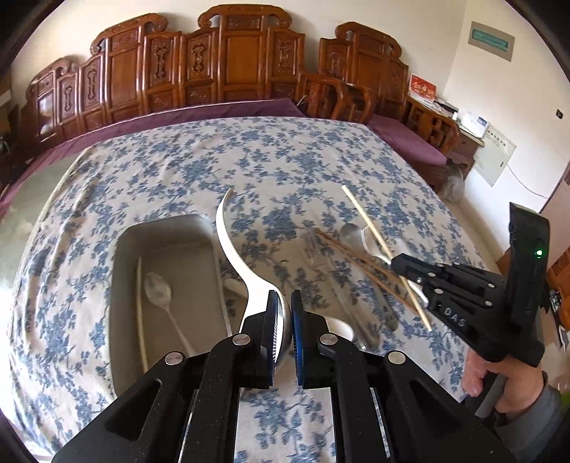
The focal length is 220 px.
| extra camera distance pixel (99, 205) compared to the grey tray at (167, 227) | 0.056 m |
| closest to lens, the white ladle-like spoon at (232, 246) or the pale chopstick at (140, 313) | The white ladle-like spoon |
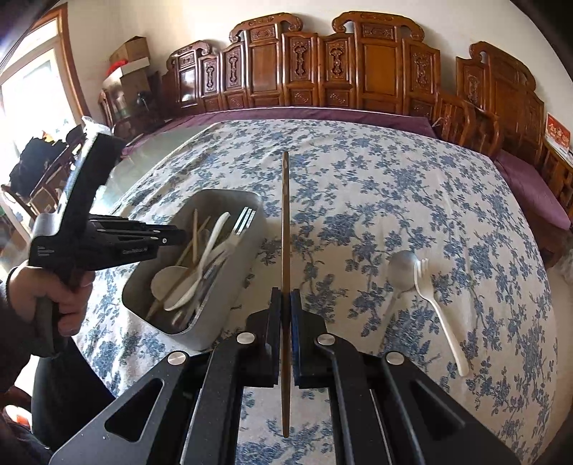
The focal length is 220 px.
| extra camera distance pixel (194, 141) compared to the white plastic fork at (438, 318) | 0.419 m |
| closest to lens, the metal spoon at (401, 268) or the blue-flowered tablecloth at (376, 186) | The metal spoon |
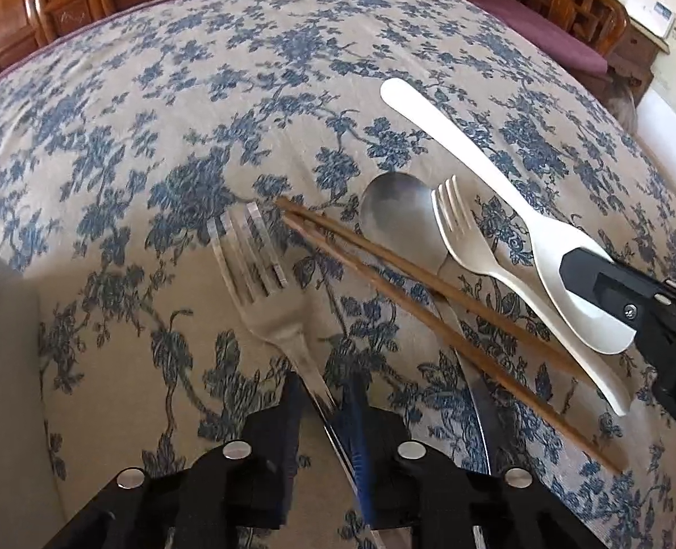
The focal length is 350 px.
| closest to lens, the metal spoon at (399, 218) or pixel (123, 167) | The metal spoon at (399, 218) |
